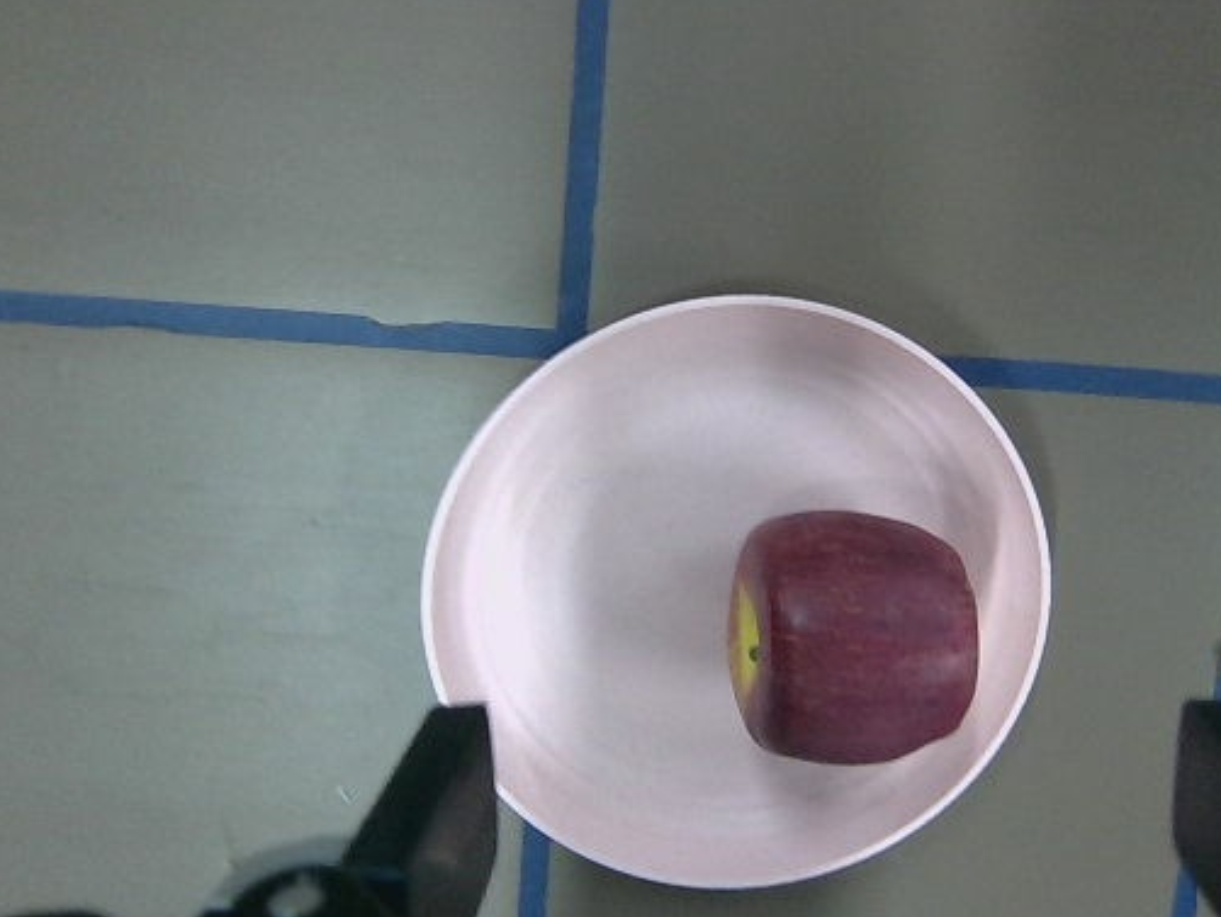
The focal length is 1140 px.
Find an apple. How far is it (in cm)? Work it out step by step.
Pixel: (852, 602)
Endpoints: (852, 512), (852, 762)
Apparent size = 762 - 512 = 250 px
Physical size ≈ 7.1 cm
Depth = focal length · physical size / apparent size = 1140 · 7.1 / 250 = 32.4 cm
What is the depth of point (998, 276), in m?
0.37
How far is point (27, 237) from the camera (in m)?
0.34
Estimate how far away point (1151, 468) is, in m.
0.39
